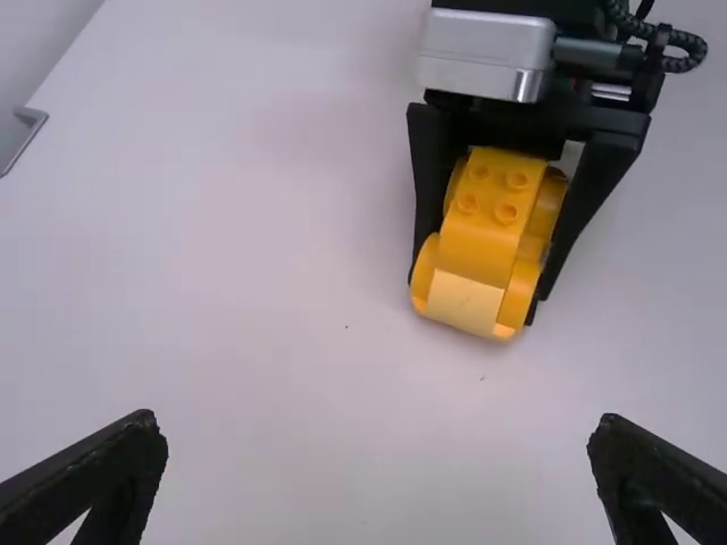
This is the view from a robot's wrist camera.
Operator: How far is the yellow plastic block taxi laterally from where the fingertips are? Measure in centimeters. Round it.
Robot: Measured left/right from the fingertips, the yellow plastic block taxi sits 5 cm right.
Operator: How far forward is the yellow plastic block taxi, measured from the fingertips along where the gripper points? Measure in centimeters. Round it.
Robot: The approach depth from the fingertips to the yellow plastic block taxi is about 10 cm.
